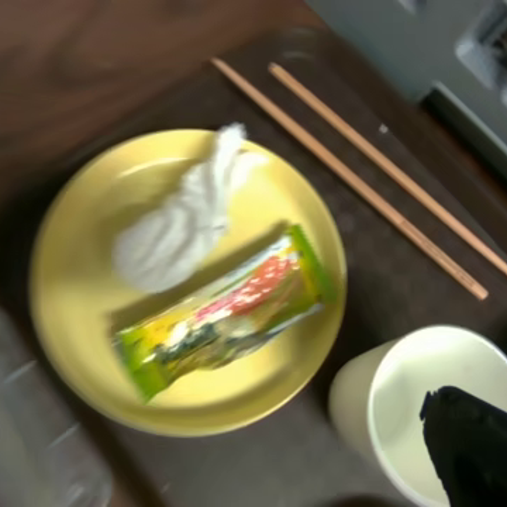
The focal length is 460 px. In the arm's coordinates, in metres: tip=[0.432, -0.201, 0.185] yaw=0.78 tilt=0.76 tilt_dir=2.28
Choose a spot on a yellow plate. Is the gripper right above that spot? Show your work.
Yellow plate: at (83, 302)
Going straight down, the gripper lands at: (179, 403)
Error right in the image ≈ -0.060 m
Error up in the image ≈ 0.058 m
Image right, in the arm's axes = (cos(yaw), sin(yaw)) = (cos(0.78), sin(0.78)) = (0.711, 0.703)
Image up, in the arm's axes = (-sin(yaw), cos(yaw)) = (-0.703, 0.711)
Move = error right × image right + error up × image up = -0.060 × (0.711, 0.703) + 0.058 × (-0.703, 0.711) = (-0.083, -0.001) m
Goal = tip + move = (0.432, -0.201) + (-0.083, -0.001) = (0.349, -0.202) m
Distance to move = √((-0.083)² + (-0.001)²) = 0.083 m
Lined up (within 0.02 m)? 0.083 ≥ 0.02, so no
